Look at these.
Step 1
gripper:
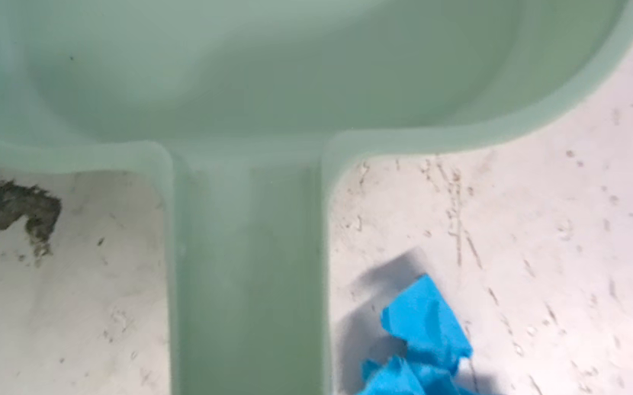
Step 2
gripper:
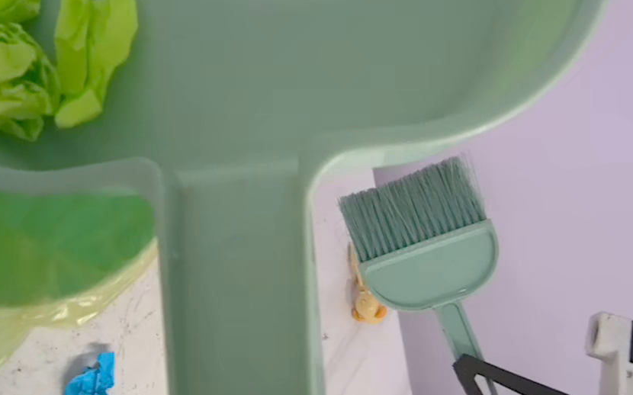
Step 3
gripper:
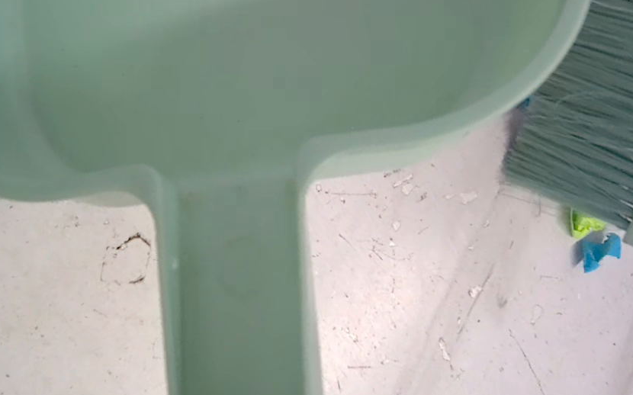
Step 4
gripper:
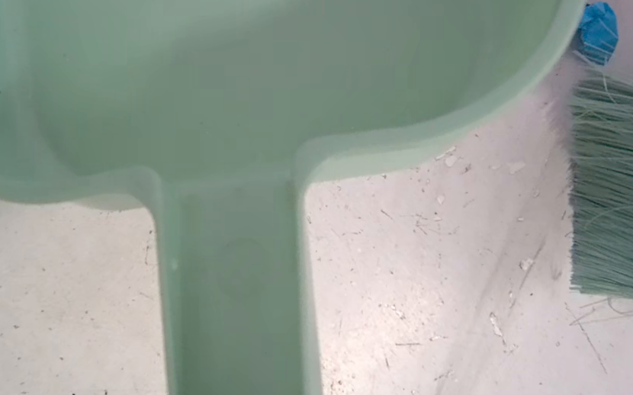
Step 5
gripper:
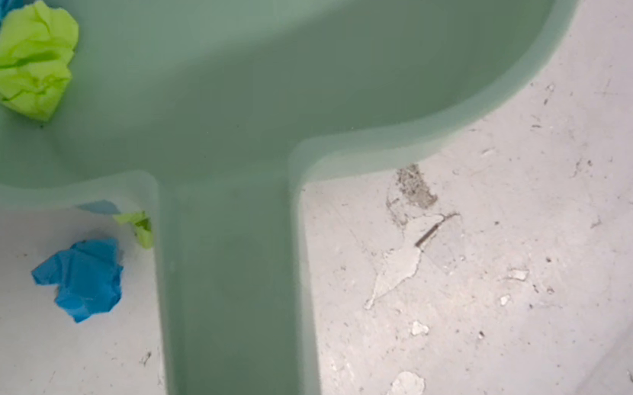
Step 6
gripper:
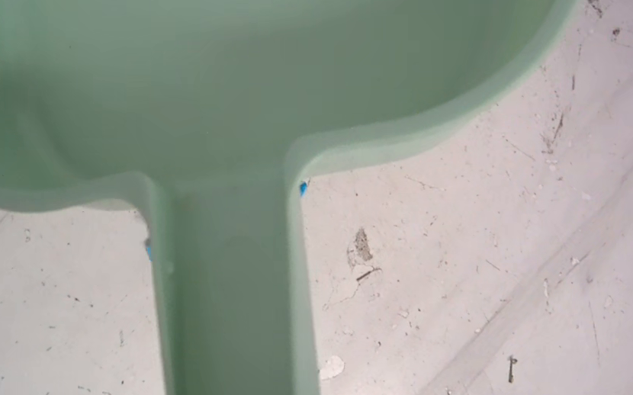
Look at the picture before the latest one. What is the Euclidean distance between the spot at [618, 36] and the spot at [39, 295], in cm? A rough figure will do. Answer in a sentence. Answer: The actual distance between the spot at [618, 36] and the spot at [39, 295] is close to 22 cm.
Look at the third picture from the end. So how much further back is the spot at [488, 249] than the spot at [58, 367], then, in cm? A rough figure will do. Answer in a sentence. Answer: Measured from the camera, the spot at [488, 249] sits behind the spot at [58, 367] by 5 cm.
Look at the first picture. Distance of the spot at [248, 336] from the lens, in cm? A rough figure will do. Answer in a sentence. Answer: Relative to the camera, the spot at [248, 336] sits at a depth of 8 cm.
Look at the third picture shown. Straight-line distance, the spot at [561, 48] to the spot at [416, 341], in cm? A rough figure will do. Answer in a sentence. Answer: A string stretched from the spot at [561, 48] to the spot at [416, 341] would measure 21 cm.
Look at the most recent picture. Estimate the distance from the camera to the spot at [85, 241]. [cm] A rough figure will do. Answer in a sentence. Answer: Measured from the camera, the spot at [85, 241] is 26 cm away.
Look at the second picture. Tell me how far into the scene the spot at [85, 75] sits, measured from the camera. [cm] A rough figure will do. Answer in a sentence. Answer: The spot at [85, 75] has a depth from the camera of 12 cm.
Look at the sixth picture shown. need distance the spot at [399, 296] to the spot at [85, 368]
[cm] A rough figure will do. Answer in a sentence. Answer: The distance of the spot at [399, 296] from the spot at [85, 368] is about 19 cm.
